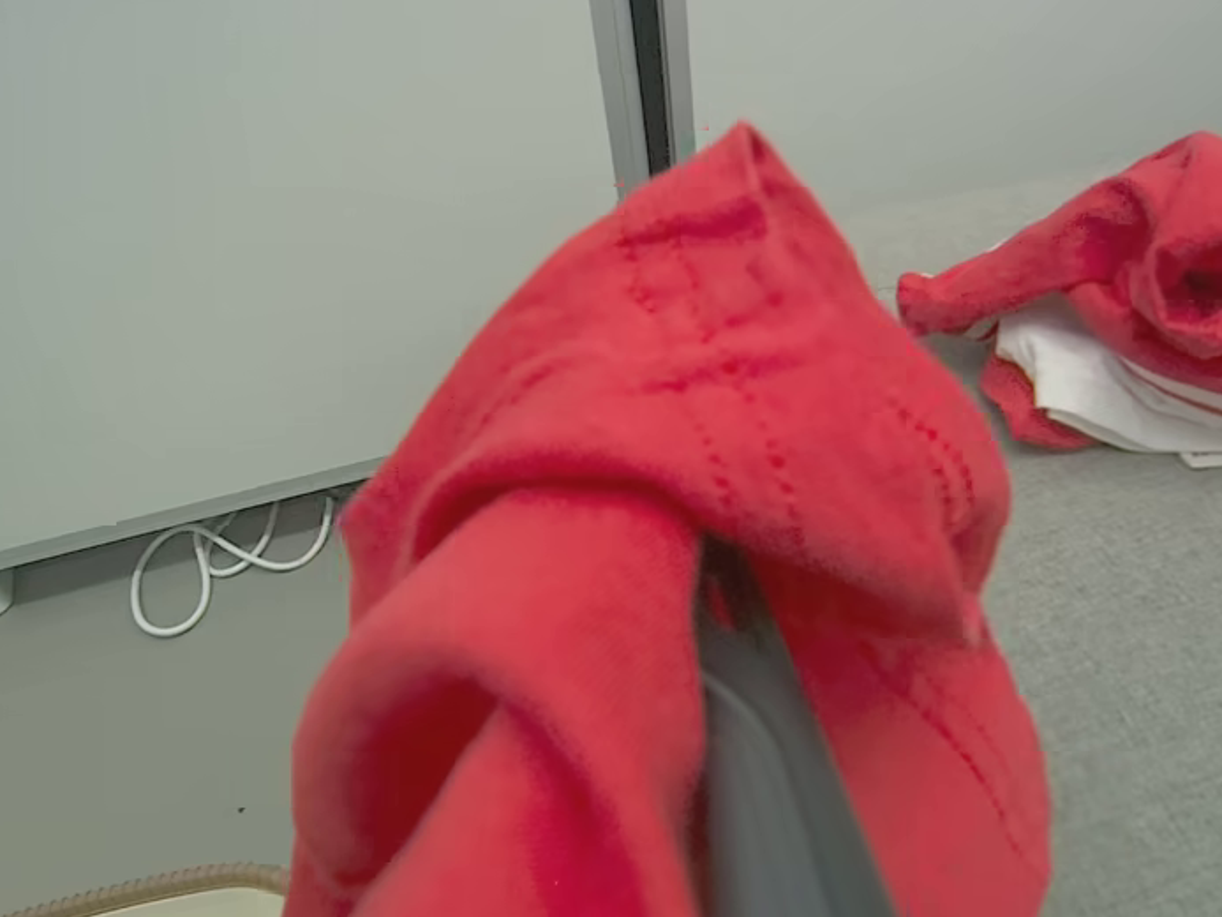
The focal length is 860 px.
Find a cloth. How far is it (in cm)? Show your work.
Location: (1210, 256)
Edges: (1146, 372), (1196, 134)
Apparent size = √((1196 - 1146)² + (372 - 134)²) = 243 px
Actual size ≈ 7.7 cm
Depth = focal length · actual size / apparent size = 860 · 7.7 / 243 = 27.3 cm
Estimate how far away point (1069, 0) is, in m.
0.74
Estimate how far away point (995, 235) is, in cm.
45.0
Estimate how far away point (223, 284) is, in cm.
70.2
